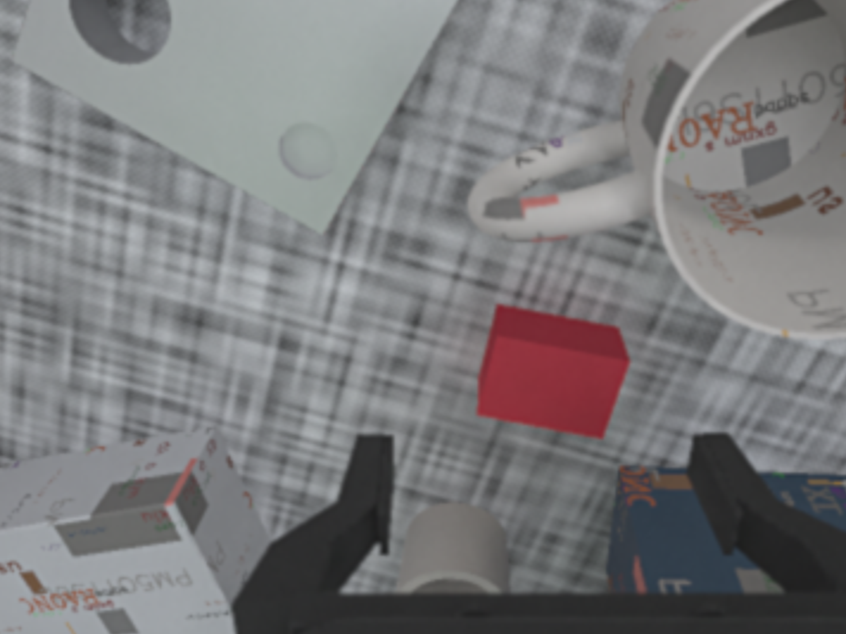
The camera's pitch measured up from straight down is 30°.
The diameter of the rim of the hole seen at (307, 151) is 17 millimeters.
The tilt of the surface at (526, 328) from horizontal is 89°.
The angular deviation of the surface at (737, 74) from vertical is 90°.
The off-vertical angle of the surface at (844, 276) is 3°.
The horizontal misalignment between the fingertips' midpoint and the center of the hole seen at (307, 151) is 79 millimeters.
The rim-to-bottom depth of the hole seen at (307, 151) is 4 millimeters.
